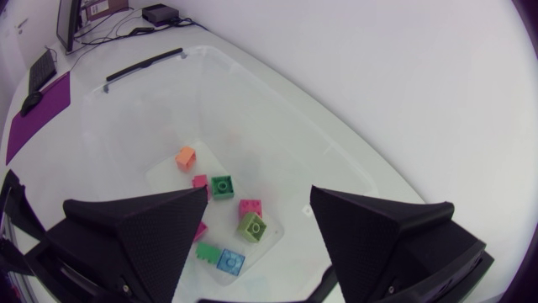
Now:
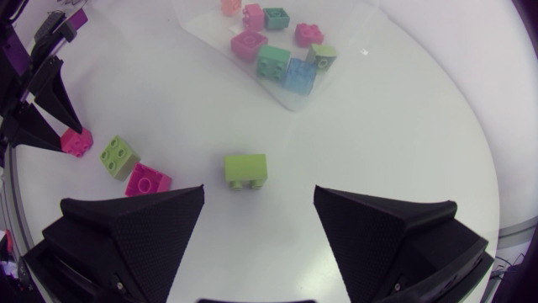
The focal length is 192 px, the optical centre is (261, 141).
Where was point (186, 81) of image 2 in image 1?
hidden
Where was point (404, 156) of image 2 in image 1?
out of view
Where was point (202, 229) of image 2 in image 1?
out of view
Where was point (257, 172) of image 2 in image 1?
out of view
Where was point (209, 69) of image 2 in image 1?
hidden
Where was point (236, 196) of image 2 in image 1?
out of view
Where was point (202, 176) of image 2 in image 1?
out of view
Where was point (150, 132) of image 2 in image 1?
hidden
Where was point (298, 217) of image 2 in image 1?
out of view
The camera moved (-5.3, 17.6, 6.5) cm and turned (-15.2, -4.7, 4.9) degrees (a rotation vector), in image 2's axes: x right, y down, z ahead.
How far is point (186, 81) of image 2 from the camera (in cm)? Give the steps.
Match in image 1: hidden, so can't triangulate
Estimated depth ≈ 20.1 cm
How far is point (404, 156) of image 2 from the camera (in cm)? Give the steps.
Match in image 1: out of view, so can't triangulate
Estimated depth ≈ 19.3 cm
